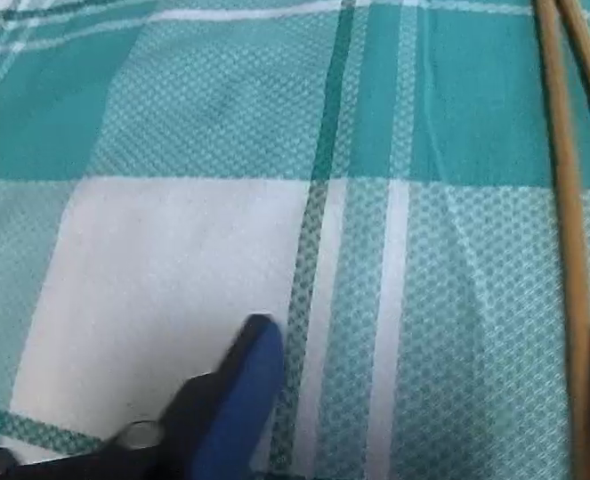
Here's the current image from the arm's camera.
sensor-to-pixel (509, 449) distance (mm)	103
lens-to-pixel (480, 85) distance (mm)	150
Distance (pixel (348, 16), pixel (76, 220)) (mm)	110
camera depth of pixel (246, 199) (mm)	149
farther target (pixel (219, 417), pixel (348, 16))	pixel (348, 16)
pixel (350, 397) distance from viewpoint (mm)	117
